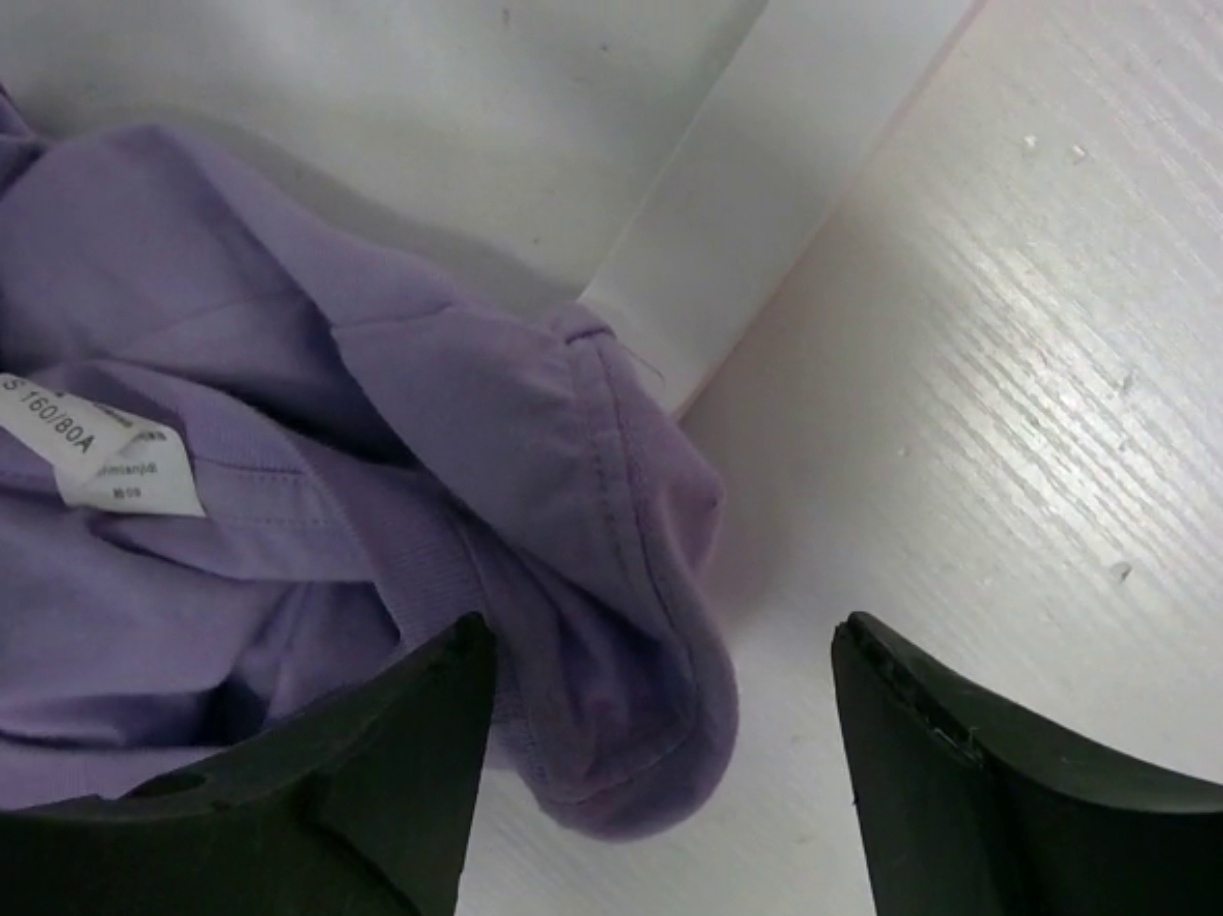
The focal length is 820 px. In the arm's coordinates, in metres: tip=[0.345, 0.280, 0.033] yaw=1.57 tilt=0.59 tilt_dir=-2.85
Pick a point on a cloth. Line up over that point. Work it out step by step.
Cloth: pixel (479, 456)
Spot straight below the gripper: (660, 630)
Offset right in the image ≈ -0.032 m
Offset up in the image ≈ 0.032 m
Image right, in the arm's axes = (cos(yaw), sin(yaw)) = (cos(1.57), sin(1.57)) = (0.001, 1.000)
Image up, in the arm's axes = (-sin(yaw), cos(yaw)) = (-1.000, 0.001)
Move = offset right × image right + offset up × image up = -0.032 × (0.001, 1.000) + 0.032 × (-1.000, 0.001) = (-0.032, -0.032) m
Goal = tip + move = (0.345, 0.280) + (-0.032, -0.032) = (0.313, 0.248) m
Distance to move = √((-0.032)² + (-0.032)²) = 0.045 m
Lined up before the move (within 0.02 m)? 0.045 ≥ 0.02, so no
